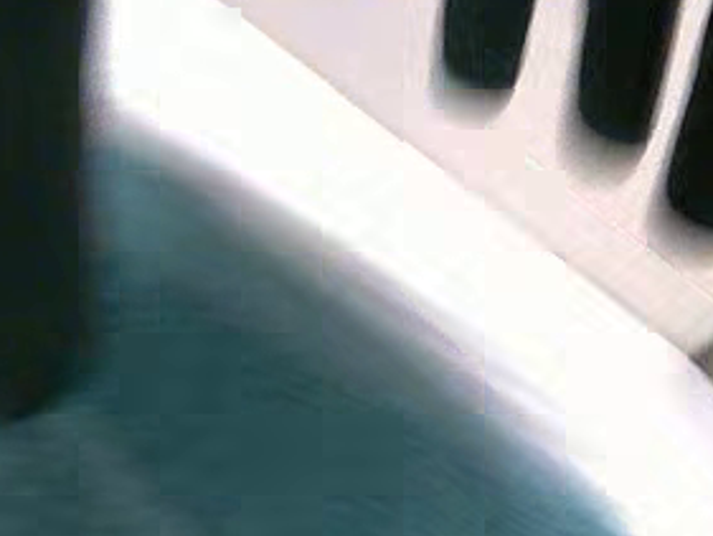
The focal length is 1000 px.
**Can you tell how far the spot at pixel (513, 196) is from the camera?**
65.9 cm.

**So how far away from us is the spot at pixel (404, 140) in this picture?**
62.1 cm.

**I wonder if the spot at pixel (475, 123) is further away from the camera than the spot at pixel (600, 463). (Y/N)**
Y.

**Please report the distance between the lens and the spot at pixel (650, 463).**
51.5 cm.

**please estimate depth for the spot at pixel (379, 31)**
58.3 cm.

